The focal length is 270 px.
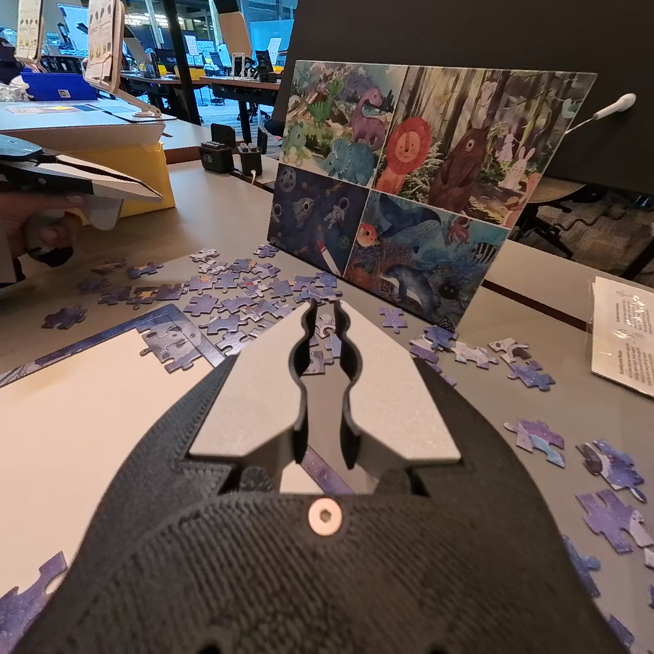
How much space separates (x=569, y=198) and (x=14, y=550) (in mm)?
2290

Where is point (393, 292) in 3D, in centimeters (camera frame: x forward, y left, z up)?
(32.6, -7.9, 4.1)

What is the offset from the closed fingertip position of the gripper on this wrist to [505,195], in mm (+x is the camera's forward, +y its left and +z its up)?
(90, -157, 102)

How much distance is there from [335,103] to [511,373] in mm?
347

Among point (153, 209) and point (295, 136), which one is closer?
point (295, 136)

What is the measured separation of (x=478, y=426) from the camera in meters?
0.071

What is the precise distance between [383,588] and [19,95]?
90.24 inches

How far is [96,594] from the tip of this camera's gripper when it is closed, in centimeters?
12.9

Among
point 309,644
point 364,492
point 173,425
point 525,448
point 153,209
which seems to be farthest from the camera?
point 153,209

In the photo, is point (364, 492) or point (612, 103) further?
point (612, 103)

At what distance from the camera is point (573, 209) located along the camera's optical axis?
2521 mm

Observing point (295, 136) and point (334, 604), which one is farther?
point (295, 136)

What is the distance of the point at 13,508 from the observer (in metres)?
0.169

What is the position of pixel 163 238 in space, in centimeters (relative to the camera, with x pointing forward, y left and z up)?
(42.7, 25.4, 13.8)

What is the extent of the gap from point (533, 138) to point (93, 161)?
1.797ft

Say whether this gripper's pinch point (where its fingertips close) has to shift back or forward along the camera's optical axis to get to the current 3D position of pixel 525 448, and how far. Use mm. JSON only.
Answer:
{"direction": "forward", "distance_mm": 56}

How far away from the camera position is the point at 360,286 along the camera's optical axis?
0.350 meters

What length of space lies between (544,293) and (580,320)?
2.18 inches

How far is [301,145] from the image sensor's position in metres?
0.353

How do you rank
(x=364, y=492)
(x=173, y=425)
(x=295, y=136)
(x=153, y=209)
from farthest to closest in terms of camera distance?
1. (x=153, y=209)
2. (x=295, y=136)
3. (x=364, y=492)
4. (x=173, y=425)

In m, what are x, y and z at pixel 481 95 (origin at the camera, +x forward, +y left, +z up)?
(0.237, -0.133, 0.200)

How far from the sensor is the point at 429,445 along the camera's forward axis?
6.6 centimetres

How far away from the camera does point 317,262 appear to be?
0.382 meters

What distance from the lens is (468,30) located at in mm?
256

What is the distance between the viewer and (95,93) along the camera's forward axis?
1495 millimetres

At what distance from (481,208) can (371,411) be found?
0.854 ft

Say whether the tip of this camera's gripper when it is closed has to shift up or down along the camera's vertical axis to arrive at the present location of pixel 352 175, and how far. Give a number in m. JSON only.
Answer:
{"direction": "up", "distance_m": 0.163}
